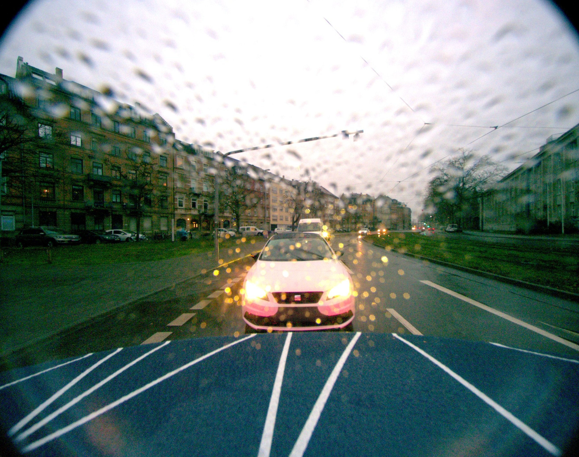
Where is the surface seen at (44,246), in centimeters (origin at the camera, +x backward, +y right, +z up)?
(-1760, -2133, -137)

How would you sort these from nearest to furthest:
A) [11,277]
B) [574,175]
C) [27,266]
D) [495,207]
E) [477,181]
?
1. [11,277]
2. [27,266]
3. [574,175]
4. [477,181]
5. [495,207]

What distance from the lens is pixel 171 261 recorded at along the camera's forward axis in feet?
33.2

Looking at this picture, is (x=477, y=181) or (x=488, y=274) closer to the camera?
(x=488, y=274)

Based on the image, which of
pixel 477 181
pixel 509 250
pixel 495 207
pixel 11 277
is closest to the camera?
pixel 11 277

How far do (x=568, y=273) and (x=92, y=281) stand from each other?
48.5ft

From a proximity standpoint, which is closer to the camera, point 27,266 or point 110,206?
point 27,266

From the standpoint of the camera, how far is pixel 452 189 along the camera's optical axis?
37.2 metres

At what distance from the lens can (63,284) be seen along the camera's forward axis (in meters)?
6.05

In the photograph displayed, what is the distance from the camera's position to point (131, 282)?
251 inches

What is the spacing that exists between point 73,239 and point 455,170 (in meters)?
62.1

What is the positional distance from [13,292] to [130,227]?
1224 inches

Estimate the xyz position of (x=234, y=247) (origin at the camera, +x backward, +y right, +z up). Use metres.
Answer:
(-17.87, -4.91, -1.43)

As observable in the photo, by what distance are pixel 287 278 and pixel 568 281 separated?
7.79 m

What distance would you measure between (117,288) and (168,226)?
34.1 meters

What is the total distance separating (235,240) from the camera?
81.5 feet

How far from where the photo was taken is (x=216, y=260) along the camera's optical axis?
998 cm

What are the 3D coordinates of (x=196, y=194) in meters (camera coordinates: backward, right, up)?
(-39.61, -18.28, 7.04)

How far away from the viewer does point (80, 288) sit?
5.69 m

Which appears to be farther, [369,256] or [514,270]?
[369,256]

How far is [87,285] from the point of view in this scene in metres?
5.85

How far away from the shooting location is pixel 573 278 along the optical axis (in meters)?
5.62

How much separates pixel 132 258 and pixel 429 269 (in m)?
14.1
